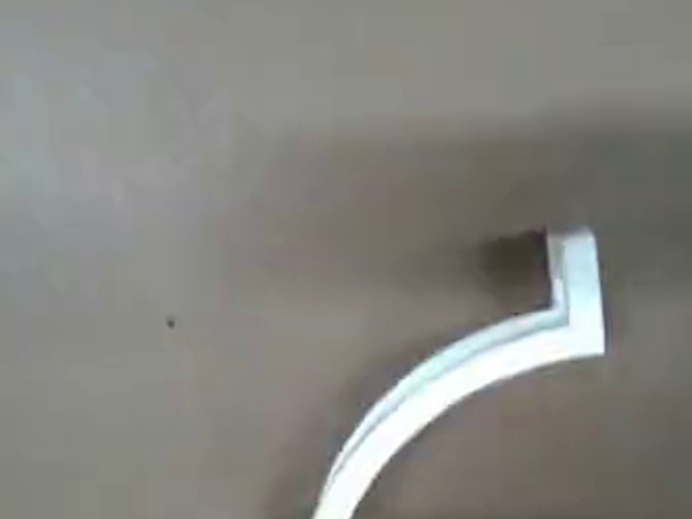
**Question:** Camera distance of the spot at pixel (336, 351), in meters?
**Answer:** 0.16 meters

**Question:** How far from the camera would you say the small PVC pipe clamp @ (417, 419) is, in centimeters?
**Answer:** 13 centimeters

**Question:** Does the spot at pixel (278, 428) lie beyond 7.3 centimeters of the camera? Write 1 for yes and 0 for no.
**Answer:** 1

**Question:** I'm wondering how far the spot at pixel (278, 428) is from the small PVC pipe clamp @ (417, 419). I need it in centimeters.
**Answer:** 4 centimeters

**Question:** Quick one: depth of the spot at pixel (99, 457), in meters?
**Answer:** 0.17 meters

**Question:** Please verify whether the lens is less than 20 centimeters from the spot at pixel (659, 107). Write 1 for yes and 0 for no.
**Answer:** 1

